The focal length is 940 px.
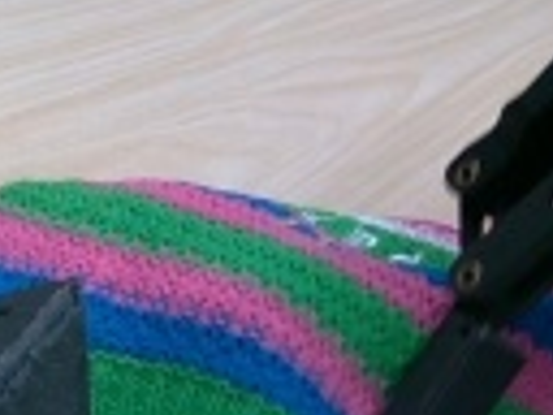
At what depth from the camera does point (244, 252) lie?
0.204 meters

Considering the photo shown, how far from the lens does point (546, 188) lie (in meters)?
0.181

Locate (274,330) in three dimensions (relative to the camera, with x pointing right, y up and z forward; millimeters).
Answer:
(0, -25, 190)

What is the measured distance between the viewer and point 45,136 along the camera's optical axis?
0.288 metres

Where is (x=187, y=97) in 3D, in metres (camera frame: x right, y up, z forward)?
(-0.029, 0.037, 0.324)

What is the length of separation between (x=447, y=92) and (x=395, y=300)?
18.4 cm

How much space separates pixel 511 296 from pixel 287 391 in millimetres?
49

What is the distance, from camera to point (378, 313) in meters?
0.199

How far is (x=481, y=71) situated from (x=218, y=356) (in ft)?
0.792

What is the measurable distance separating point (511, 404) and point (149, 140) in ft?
0.478

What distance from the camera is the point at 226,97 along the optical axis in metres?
0.330

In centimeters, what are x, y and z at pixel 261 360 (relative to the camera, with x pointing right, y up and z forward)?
(-0.3, -3.1, 18.7)

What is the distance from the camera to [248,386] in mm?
185

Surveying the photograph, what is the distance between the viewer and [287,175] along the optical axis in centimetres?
30.0

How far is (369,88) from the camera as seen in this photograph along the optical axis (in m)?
0.356

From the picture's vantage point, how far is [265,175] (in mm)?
297
